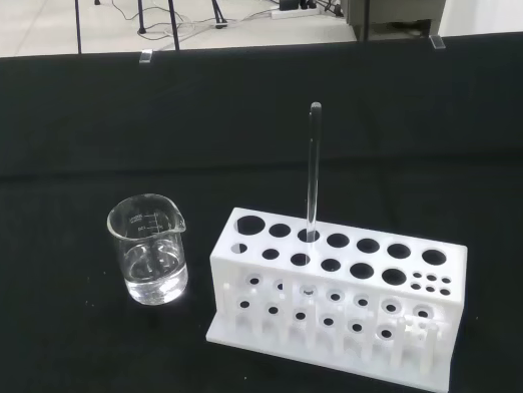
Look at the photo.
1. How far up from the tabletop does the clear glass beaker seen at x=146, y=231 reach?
approx. 3.9 in
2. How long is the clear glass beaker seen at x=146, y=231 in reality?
approx. 4.5 in
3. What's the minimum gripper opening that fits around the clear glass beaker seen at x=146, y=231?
approx. 2.4 in
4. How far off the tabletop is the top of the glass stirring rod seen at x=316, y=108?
approx. 9.6 in
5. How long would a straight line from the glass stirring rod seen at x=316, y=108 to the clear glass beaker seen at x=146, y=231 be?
approx. 10.7 in
